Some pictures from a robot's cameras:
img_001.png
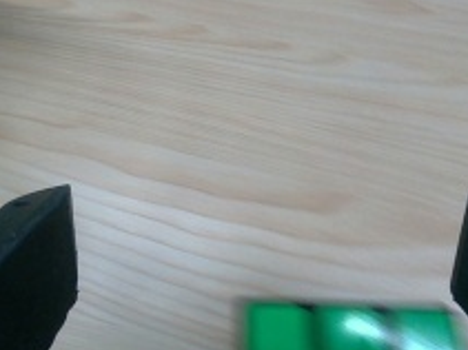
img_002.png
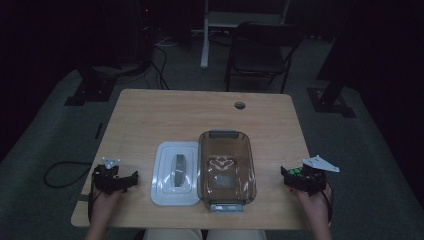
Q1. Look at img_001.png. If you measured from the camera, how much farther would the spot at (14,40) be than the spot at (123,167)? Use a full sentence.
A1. Taking the spot at (123,167) as the reference, the spot at (14,40) is farther away by 5.3 cm.

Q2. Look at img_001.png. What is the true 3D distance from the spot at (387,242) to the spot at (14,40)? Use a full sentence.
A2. The distance separating the spot at (387,242) and the spot at (14,40) is roughly 22.6 cm.

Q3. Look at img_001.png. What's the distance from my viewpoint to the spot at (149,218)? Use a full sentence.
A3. The distance between the lens and the spot at (149,218) is 20.2 cm.

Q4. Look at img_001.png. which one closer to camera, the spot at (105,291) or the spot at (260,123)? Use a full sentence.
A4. The spot at (105,291) and the spot at (260,123) differ in depth, and the closer of them is the spot at (105,291).

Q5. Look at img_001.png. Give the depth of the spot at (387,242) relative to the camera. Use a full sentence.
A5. The range from the camera to the spot at (387,242) is 20.1 cm.

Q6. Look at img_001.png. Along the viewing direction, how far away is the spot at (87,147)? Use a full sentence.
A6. The image puts the spot at (87,147) at a depth of 22.5 cm.

